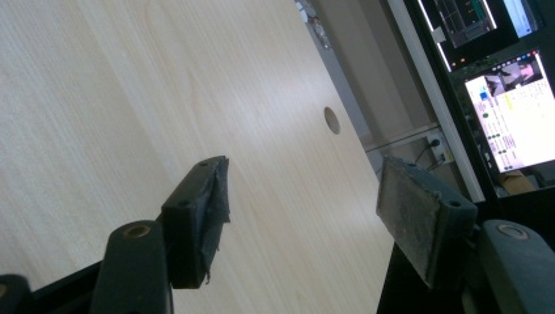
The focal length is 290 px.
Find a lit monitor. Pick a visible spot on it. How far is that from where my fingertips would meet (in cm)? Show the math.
Where the fingertips would meet: at (299, 173), depth ≈ 11.2 cm
Lit monitor: at (517, 110), depth ≈ 124.9 cm
Forward = object depth - fingertip depth = 124.9 - 11.2 = 113.7 cm
Right of the fingertips ≈ 105.5 cm
Down from the fingertips ≈ -21.1 cm
Distance = √(forward² + right² + down²) = √(113.7² + 105.5² + (-21.1)²) = 156.5 cm
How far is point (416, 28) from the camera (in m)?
1.116
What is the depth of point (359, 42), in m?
1.770
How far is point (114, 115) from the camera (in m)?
0.191
